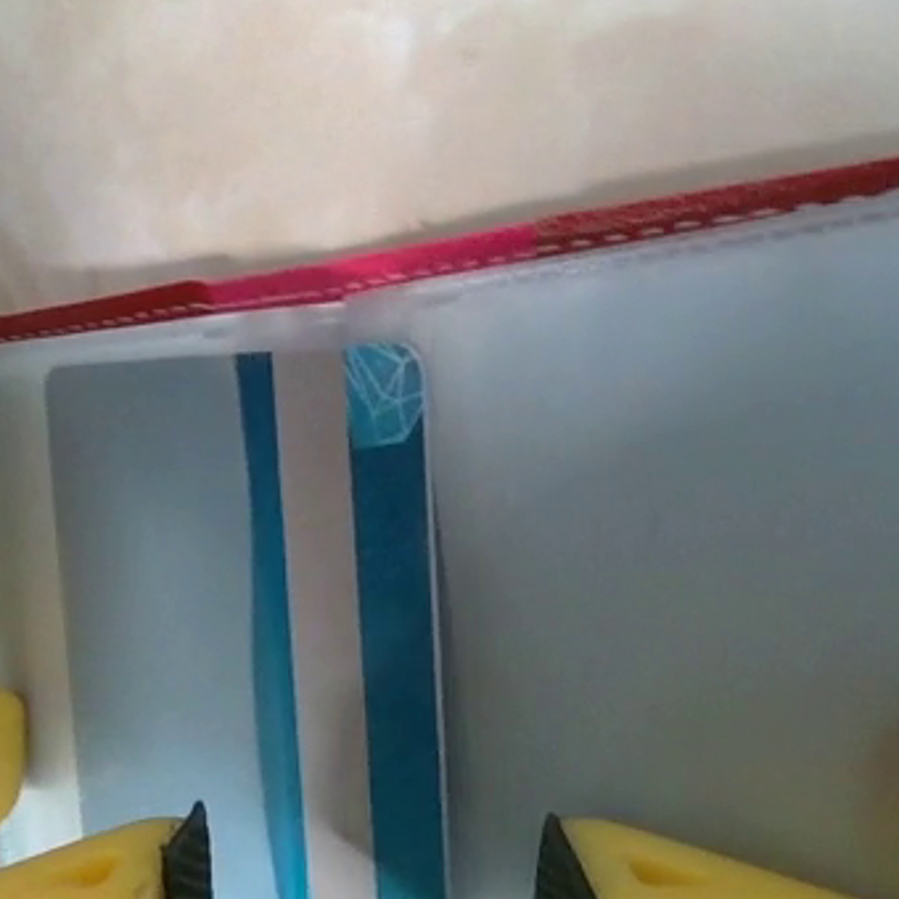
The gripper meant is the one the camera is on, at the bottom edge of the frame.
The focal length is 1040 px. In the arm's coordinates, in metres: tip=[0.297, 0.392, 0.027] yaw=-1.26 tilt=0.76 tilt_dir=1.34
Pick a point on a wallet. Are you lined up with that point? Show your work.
Wallet: pixel (757, 524)
Where the gripper would land if lowered straight down: (442, 830)
Error right in the image: about 0.028 m
Error up in the image: about 0.032 m
Image right, in the arm's axes = (cos(yaw), sin(yaw)) = (cos(-1.26), sin(-1.26)) = (0.306, -0.952)
Image up, in the arm's axes = (-sin(yaw), cos(yaw)) = (0.952, 0.306)
Move = error right * image right + error up * image up = 0.028 * (0.306, -0.952) + 0.032 * (0.952, 0.306) = (0.039, -0.017) m
New position = tip + move = (0.297, 0.392) + (0.039, -0.017) = (0.336, 0.375) m
Length of the move = sqrt(0.039^2 + (-0.017)^2) = 0.043 m
Lined up (within 0.02 m)? 0.043 >= 0.02, so no
